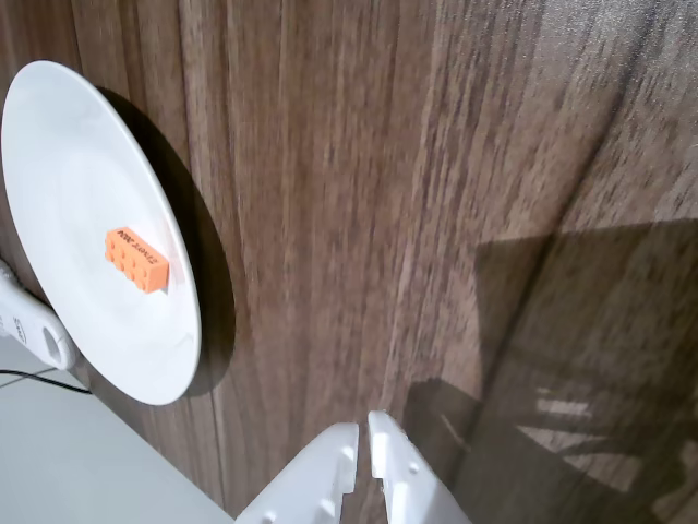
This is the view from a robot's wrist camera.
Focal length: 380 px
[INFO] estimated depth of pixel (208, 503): 32.8 centimeters
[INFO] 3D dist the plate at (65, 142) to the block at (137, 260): 8.6 centimeters
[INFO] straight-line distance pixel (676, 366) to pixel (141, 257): 20.5 centimeters
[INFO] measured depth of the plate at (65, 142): 21.3 centimeters
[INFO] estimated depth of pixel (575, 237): 9.1 centimeters
